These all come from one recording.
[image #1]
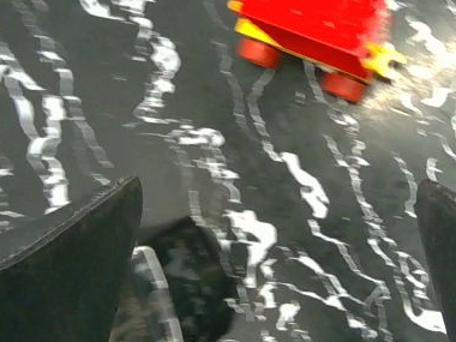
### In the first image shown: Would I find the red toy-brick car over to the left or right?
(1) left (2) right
2

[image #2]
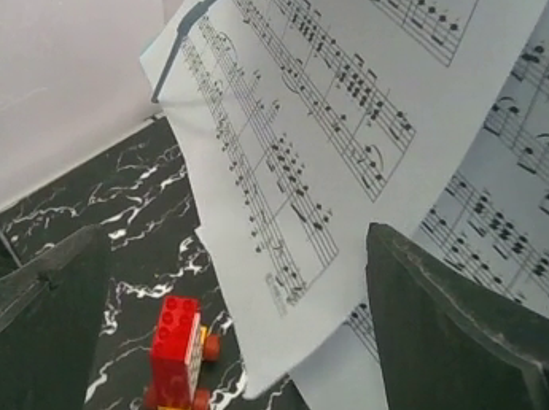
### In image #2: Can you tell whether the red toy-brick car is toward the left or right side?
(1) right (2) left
2

